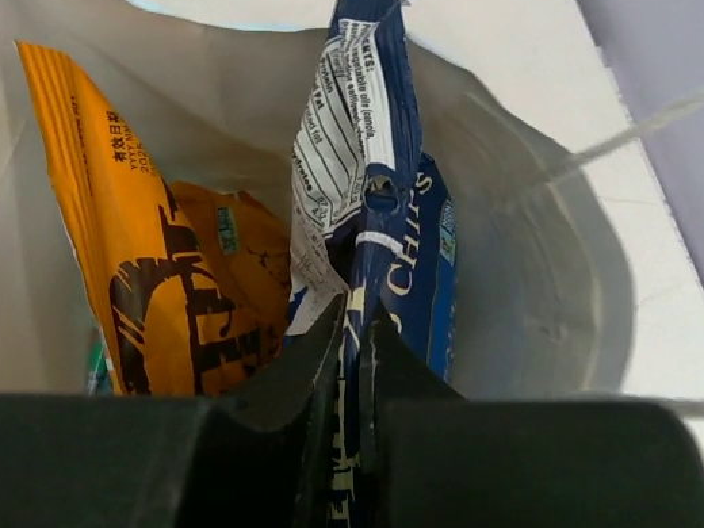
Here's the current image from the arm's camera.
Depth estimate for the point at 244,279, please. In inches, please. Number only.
9
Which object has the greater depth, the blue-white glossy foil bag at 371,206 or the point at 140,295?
point at 140,295
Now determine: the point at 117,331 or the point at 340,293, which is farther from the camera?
point at 117,331
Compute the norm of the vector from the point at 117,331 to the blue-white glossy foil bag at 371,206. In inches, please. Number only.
4
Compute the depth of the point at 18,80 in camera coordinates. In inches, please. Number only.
7
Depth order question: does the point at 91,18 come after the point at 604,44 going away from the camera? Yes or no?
no
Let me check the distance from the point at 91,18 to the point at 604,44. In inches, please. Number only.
18
